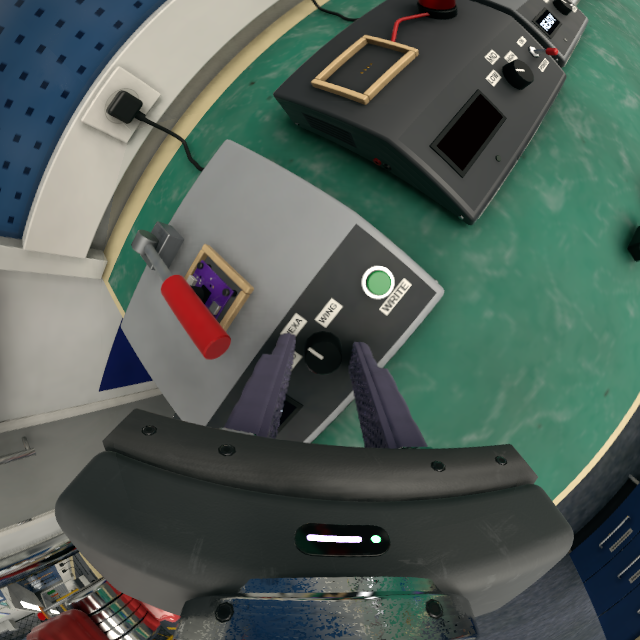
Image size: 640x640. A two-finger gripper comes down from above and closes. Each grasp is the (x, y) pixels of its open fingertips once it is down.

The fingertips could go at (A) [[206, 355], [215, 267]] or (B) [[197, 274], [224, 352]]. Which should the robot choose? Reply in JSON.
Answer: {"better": "A", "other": "finger_hits_object"}

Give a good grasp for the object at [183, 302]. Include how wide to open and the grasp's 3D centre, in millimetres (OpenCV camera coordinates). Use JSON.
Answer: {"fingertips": [[183, 273], [241, 362]], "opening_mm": 90, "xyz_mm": [-83, -4, 198]}

